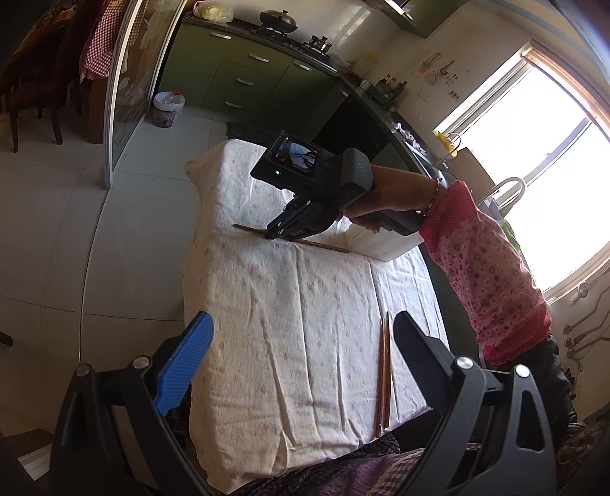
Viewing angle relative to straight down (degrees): 46 degrees
